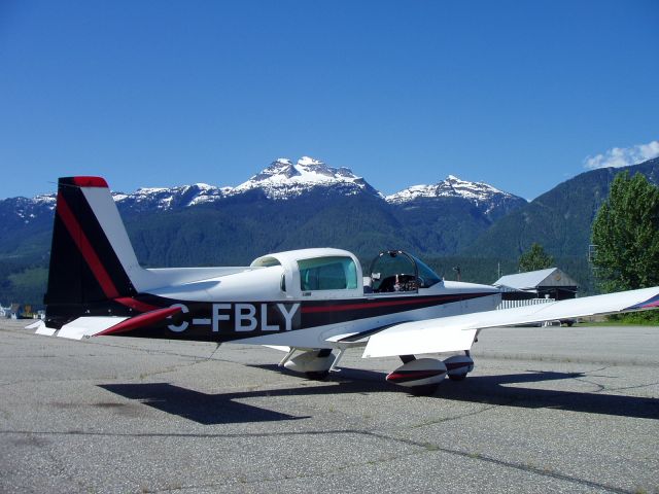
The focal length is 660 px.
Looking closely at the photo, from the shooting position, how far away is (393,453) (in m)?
6.34

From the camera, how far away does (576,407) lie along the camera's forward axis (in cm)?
912

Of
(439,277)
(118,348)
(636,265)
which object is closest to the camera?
(439,277)

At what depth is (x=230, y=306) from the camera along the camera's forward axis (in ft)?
33.9

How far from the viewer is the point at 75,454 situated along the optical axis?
6156 mm

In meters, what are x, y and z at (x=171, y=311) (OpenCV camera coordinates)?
(-2.28, 0.93, 9.52)

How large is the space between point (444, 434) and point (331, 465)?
189 centimetres

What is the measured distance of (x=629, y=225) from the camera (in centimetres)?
5884

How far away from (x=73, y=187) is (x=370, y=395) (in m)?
5.50

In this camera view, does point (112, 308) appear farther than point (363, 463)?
Yes

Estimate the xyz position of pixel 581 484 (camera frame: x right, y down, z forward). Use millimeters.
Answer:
(2029, 1913, 5320)

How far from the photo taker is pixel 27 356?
16.5m

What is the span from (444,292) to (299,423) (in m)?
5.39

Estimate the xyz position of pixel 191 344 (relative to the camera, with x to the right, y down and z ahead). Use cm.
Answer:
(-465, 327, 2216)

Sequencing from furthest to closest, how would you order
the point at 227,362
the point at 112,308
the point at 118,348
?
the point at 118,348, the point at 227,362, the point at 112,308

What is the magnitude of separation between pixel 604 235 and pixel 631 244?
7.69ft

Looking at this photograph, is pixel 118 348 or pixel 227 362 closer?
pixel 227 362

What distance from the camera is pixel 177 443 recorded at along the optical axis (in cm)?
668

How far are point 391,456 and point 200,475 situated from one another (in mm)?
1819

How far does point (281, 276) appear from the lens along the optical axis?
1094 cm

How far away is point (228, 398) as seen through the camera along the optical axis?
9844mm

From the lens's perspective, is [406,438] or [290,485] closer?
[290,485]

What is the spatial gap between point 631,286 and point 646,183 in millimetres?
10285
